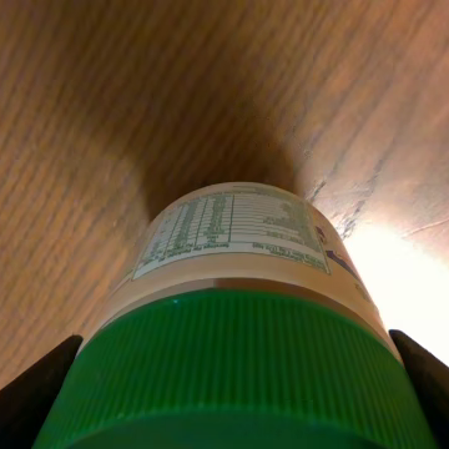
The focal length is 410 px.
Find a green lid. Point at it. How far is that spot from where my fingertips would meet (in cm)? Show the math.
Where the fingertips would meet: pixel (228, 371), depth ≈ 9.5 cm
Green lid: pixel (223, 368), depth ≈ 5.4 cm
Ahead = object depth - fingertip depth = 5.4 - 9.5 = -4.1 cm
Right of the fingertips ≈ -0.1 cm
Down from the fingertips ≈ -1.5 cm
Distance = √(ahead² + right² + down²) = √((-4.1)² + (-0.1)² + (-1.5)²) = 4.4 cm
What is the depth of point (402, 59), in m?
0.127
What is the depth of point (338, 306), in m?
0.070
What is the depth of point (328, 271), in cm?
8.0
